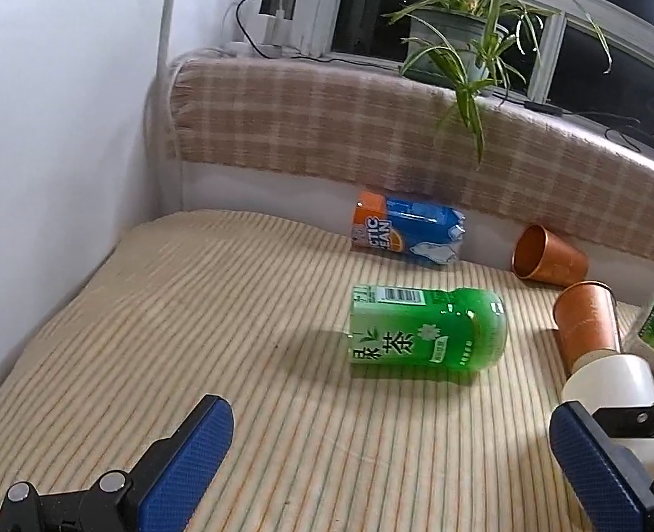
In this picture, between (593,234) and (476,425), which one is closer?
(476,425)

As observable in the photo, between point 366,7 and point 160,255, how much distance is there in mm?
1034

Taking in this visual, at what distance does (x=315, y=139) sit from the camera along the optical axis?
0.442 m

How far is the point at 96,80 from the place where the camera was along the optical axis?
1.084 ft

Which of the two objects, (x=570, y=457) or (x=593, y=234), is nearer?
(x=570, y=457)

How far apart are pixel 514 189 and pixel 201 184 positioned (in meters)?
0.406

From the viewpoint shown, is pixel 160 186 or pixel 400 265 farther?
pixel 160 186

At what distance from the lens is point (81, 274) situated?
38.7 cm

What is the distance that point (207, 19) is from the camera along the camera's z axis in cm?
47.8

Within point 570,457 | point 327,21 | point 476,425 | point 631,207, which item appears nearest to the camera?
point 570,457

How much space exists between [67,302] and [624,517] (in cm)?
47.9

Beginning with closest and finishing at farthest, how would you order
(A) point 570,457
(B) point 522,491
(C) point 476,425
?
(A) point 570,457, (B) point 522,491, (C) point 476,425

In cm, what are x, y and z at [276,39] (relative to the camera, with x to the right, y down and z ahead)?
(-10.1, -39.4, 58.7)

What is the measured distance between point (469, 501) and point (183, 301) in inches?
11.05

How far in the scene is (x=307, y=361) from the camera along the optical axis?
28.9 cm

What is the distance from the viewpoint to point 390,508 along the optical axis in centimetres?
19.0

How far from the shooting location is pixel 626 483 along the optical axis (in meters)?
0.054

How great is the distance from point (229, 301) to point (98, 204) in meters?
0.223

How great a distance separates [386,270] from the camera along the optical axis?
41.8 cm

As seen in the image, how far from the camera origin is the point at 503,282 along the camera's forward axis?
42.2 centimetres

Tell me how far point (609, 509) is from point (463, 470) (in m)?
0.180

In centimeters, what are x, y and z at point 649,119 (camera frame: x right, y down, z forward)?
(107.5, -54.5, 90.4)

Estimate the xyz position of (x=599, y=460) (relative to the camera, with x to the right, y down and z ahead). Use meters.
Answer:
(0.062, 0.045, 0.064)
